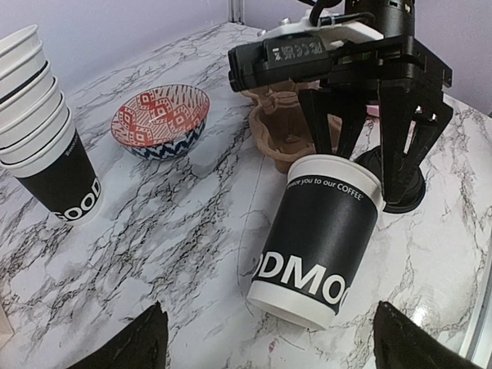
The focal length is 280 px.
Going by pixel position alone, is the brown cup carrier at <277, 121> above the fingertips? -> Yes.
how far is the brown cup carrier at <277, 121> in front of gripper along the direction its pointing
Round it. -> 26 centimeters.
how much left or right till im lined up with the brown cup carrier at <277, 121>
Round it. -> Right 1 centimeter.
